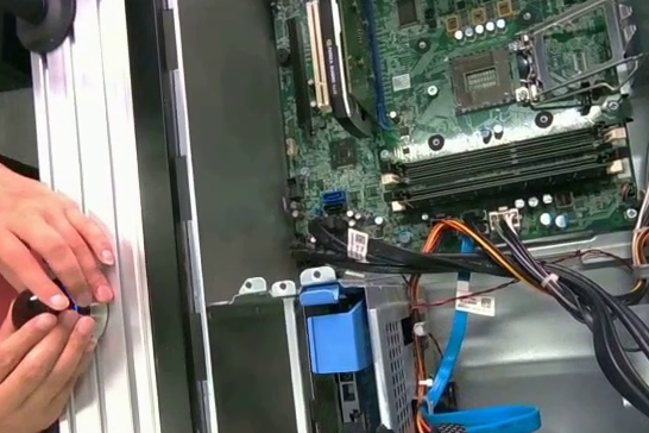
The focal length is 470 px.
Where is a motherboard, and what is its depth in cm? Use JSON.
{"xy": [447, 94], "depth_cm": 34.4}
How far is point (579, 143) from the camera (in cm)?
30.8
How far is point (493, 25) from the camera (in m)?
0.331
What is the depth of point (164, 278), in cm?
22.2
